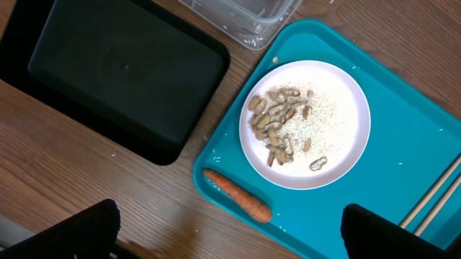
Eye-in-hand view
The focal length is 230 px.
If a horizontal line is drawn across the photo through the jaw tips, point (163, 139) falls above it.
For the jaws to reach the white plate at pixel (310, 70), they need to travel 111 millimeters to the right, 2 millimeters up and 264 millimeters forward.
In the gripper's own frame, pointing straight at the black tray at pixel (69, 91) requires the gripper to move down.
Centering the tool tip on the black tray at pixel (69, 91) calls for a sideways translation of 241 millimeters to the left.
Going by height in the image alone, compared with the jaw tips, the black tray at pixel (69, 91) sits higher.
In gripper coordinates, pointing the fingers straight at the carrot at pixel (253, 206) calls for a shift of 33 millimeters to the right and 184 millimeters down.
